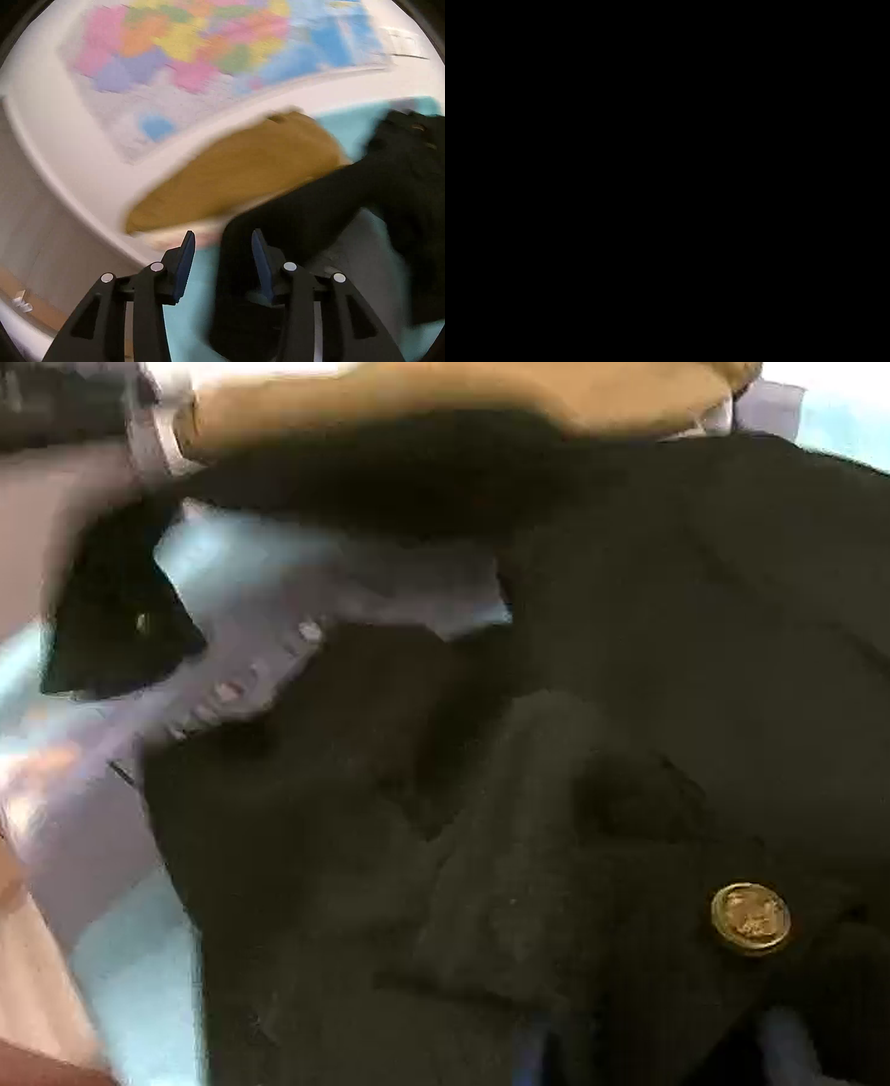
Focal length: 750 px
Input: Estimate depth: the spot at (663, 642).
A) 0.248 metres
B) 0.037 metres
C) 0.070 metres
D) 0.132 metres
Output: A
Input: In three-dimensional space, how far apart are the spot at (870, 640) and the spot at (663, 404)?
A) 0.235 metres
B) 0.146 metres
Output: A
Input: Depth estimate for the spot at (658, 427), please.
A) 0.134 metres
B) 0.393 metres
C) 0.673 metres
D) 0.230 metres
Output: B
